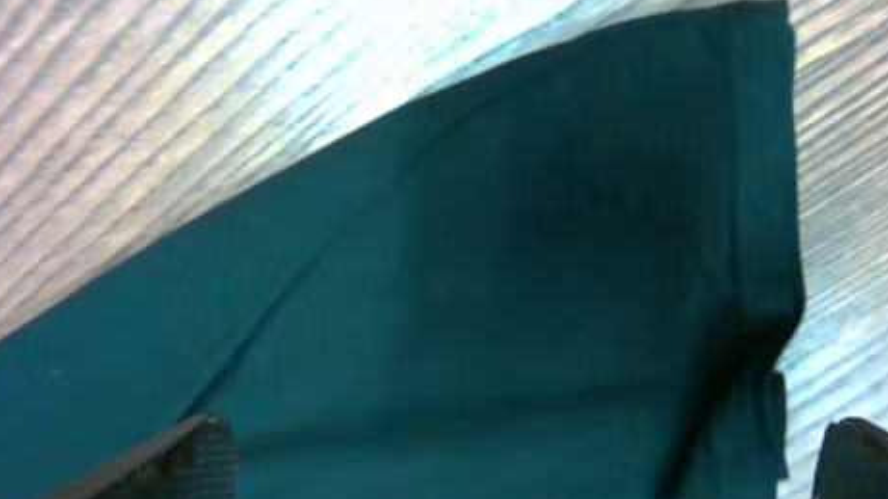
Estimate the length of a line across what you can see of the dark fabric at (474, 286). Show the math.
Actual size ≈ 26.3 cm
Opposite edges: (87, 286), (800, 286)
Size in pixels = 800 − 87 = 713 px
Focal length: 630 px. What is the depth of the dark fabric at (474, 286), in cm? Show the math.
Depth = focal length × actual size ÷ size in pixels = 630 × 26.3 ÷ 713 = 23.2 cm
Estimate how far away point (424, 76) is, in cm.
20.9
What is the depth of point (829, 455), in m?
0.093
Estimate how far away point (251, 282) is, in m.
0.231
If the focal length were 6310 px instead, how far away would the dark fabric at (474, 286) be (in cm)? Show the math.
Depth = focal length × actual size ÷ size in pixels = 6310 × 26.3 ÷ 713 = 232.8 cm
